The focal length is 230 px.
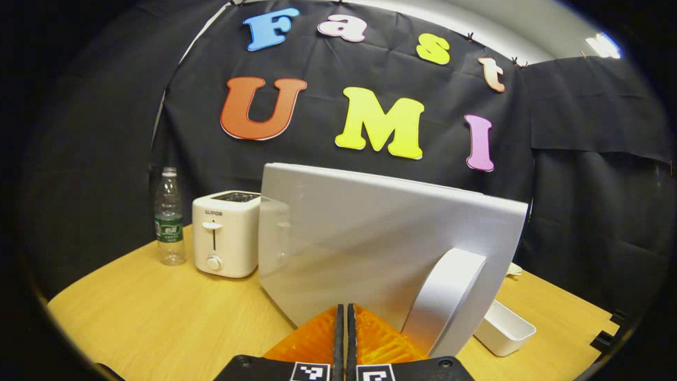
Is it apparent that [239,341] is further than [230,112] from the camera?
No

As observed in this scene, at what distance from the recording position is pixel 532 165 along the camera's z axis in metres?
0.781

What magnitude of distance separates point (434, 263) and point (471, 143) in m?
0.876

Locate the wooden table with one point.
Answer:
[177, 324]

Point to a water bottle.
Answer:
(169, 216)

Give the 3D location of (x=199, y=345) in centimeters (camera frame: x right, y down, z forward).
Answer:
(-17.3, 20.0, 16.0)

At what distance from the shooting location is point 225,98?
663mm

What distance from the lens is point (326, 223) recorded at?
187mm

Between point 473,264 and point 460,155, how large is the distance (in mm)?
833

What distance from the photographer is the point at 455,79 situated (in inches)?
31.42

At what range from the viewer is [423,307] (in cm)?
9.4

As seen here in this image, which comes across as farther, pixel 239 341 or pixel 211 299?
pixel 211 299

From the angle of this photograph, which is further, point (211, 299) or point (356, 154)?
point (356, 154)

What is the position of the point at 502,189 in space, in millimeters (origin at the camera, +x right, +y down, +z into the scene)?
(727, -25, 797)

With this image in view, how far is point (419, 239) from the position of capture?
0.414 ft

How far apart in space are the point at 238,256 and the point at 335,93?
0.689m

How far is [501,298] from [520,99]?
1129 millimetres

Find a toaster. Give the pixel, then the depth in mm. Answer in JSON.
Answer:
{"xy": [226, 234], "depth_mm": 330}

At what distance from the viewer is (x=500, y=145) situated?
80.1 centimetres

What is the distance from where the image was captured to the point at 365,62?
76.2 cm
